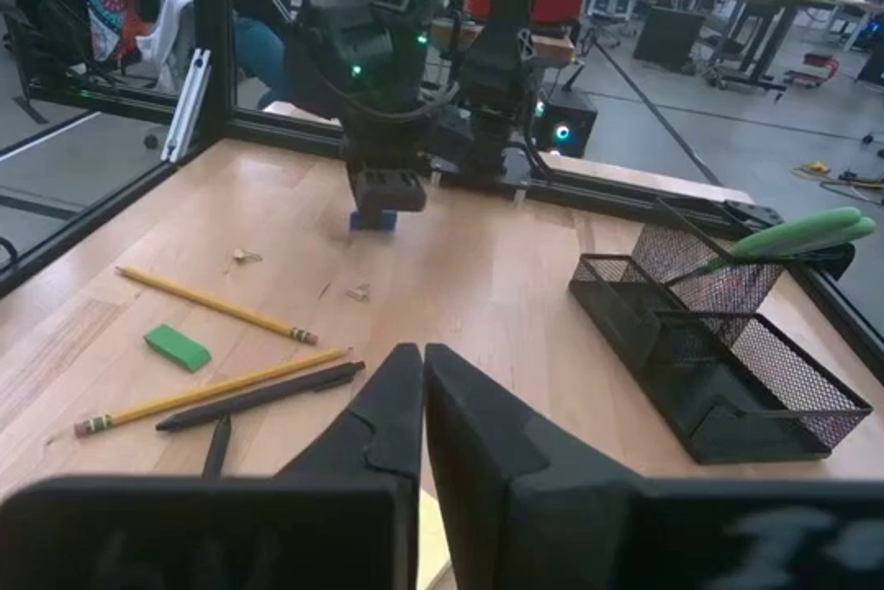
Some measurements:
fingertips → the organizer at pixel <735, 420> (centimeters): 32.8
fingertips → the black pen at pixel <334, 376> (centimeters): 26.9
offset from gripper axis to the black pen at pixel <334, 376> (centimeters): left 3.5 and down 13.1
